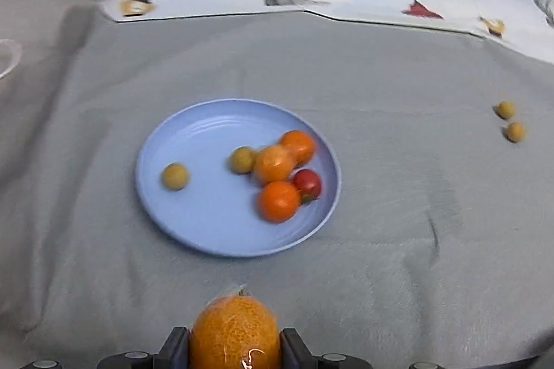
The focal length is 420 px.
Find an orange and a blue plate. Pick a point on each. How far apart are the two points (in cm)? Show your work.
Orange: pixel (235, 338), depth ≈ 12.6 cm
Blue plate: pixel (213, 217), depth ≈ 39.5 cm
Offset in the image plane ≈ 5.4 cm
Depth offset = 39.5 − 12.6 = 26.9 cm
Straight-line distance = √(offset in the image plane² + depth offset²) = √(5.4² + 26.9²) = 27.4 cm
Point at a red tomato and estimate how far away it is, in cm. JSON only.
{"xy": [306, 181], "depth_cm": 39.7}
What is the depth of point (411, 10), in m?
0.612
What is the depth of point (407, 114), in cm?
48.7
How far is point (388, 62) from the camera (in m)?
0.538
